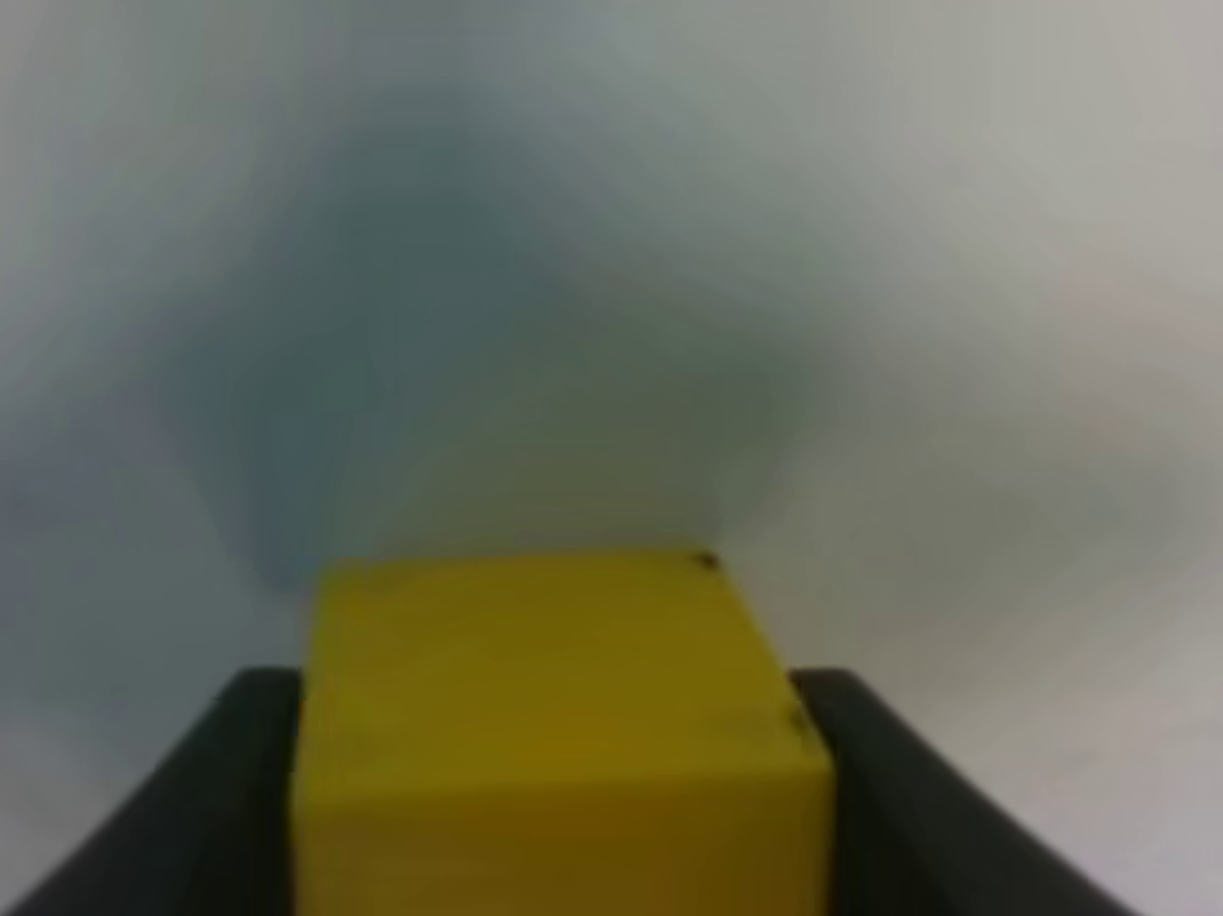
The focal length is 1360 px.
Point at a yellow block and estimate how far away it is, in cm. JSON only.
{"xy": [566, 735], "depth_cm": 10.6}
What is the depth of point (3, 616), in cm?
13.9
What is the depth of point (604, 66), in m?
0.132
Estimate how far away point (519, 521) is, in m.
0.143
